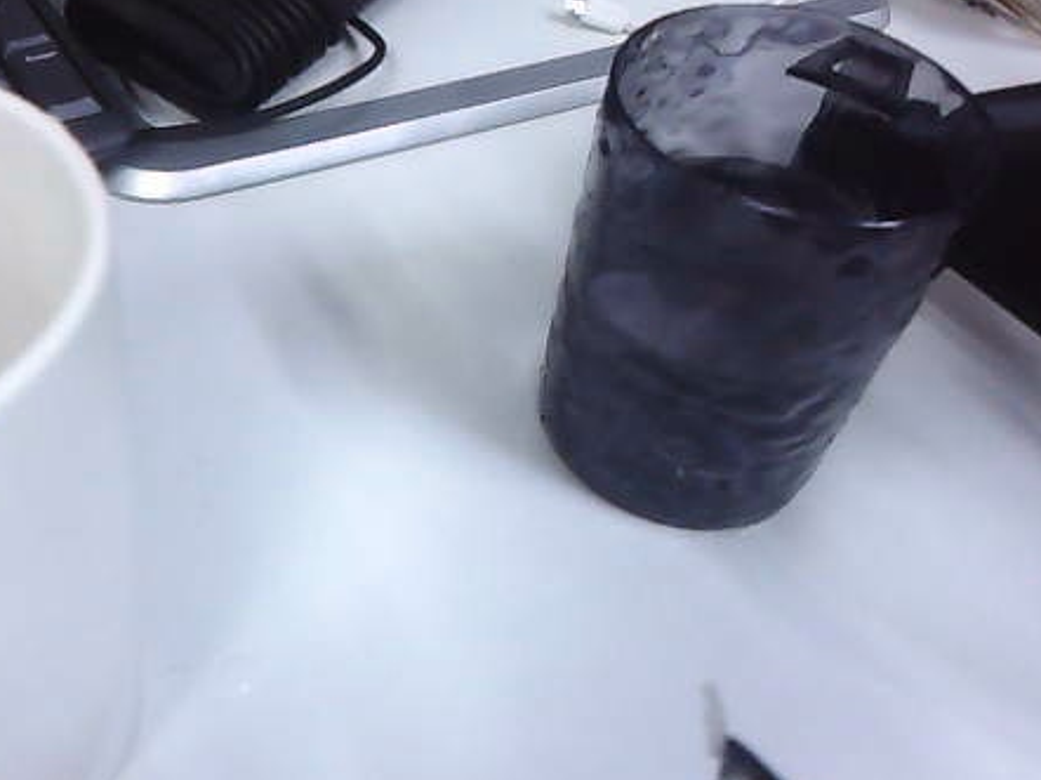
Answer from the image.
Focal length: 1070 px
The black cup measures 7 centimeters across.
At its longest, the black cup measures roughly 12 centimeters.
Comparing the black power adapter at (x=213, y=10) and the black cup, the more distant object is the black power adapter.
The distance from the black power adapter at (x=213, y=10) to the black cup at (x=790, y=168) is 19 centimeters.
